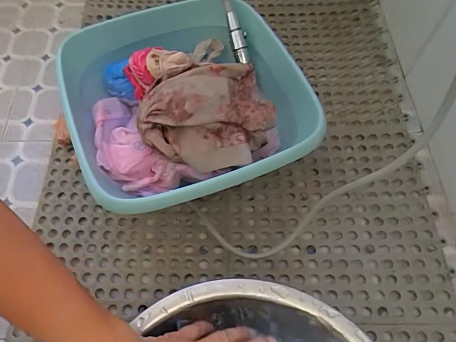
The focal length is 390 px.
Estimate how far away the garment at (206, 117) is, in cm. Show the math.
Edge pixels: (137, 117), (276, 117)
True size ≈ 17.2 cm
Apparent size = 276 - 137 = 139 px
Depth = focal length × true size / apparent size = 390 × 17.2 / 139 = 48.3 cm
